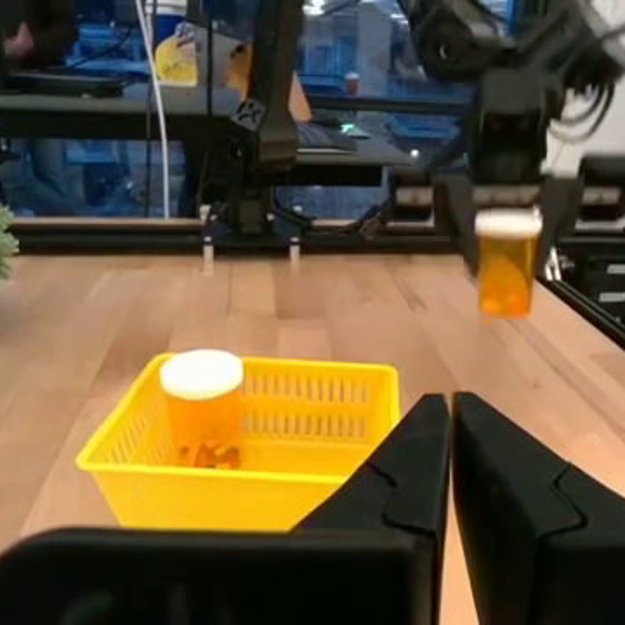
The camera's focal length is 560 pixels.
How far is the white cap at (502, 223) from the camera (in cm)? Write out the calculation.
Real span: about 4.4 cm
Edge pixels: (474, 223), (540, 223)
Span in pixels = 540 - 474 = 66 px
Distance = focal length * real span / span in pixels = 560 * 4.4 / 66 = 37.3 cm
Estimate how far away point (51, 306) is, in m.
0.539
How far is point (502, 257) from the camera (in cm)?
38.3
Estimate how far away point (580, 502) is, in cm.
6.4
